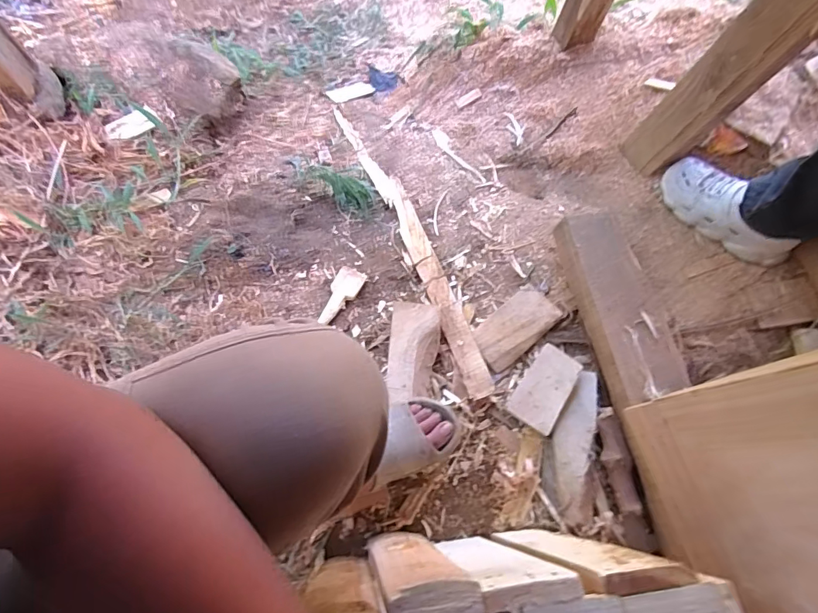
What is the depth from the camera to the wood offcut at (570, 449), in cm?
81.0
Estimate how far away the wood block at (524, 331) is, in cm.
89.2
